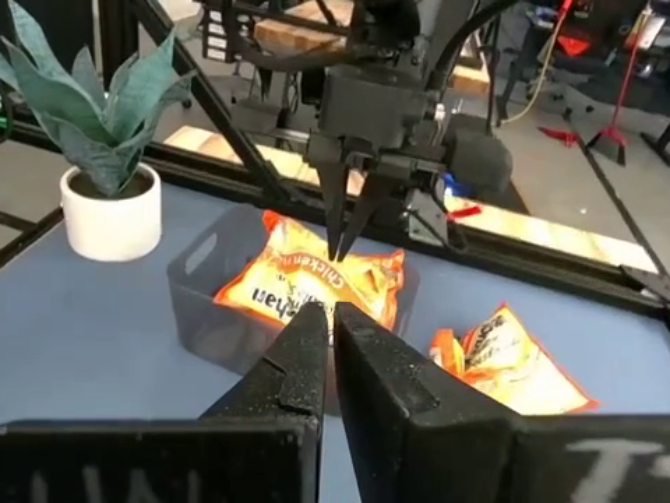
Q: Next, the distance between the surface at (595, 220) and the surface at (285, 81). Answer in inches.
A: Roughly 83.5 inches.
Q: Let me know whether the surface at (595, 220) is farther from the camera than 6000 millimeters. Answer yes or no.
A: No.
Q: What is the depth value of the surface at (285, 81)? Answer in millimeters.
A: Roughly 1661 millimeters.
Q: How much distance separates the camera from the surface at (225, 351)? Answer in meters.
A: Roughly 0.372 meters.
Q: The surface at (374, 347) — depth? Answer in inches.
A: Roughly 3.2 inches.
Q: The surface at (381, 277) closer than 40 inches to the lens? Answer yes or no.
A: Yes.
